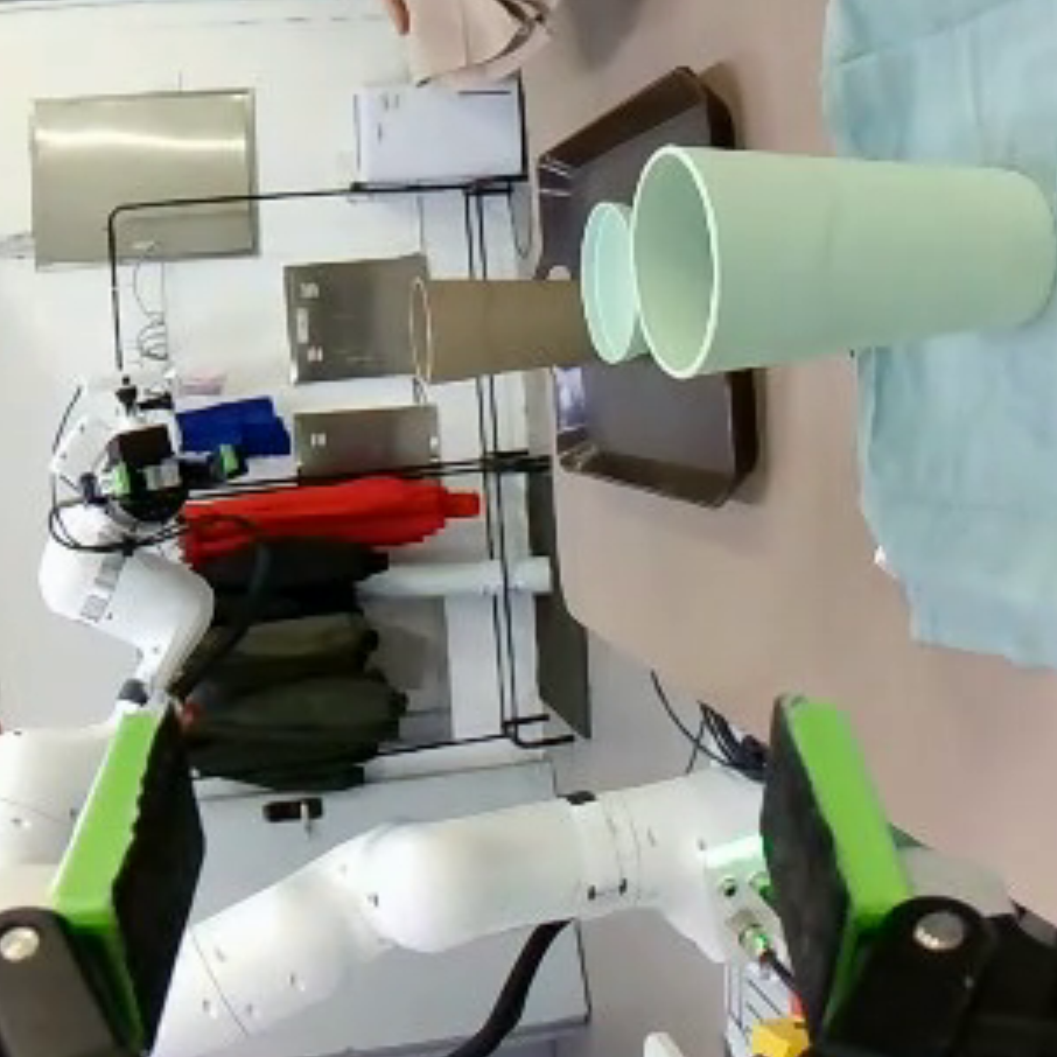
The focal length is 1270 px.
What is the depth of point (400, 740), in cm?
456.9
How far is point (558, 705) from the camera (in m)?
4.620
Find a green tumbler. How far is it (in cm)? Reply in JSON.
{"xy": [768, 253], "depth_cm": 42.0}
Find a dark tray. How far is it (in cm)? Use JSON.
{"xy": [642, 428], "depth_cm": 99.4}
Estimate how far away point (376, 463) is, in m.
4.553
